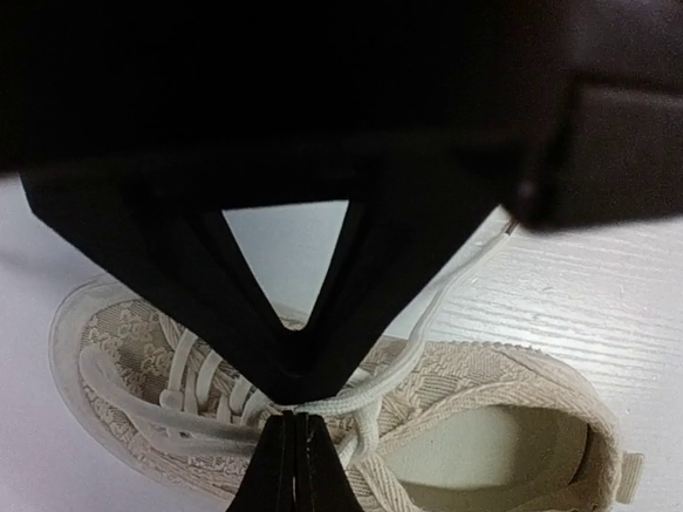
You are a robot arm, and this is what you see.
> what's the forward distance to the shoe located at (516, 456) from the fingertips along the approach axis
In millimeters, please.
6 millimeters.
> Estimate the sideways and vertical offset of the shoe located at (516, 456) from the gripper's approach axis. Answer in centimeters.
Right by 8.0 centimeters; down by 4.1 centimeters.
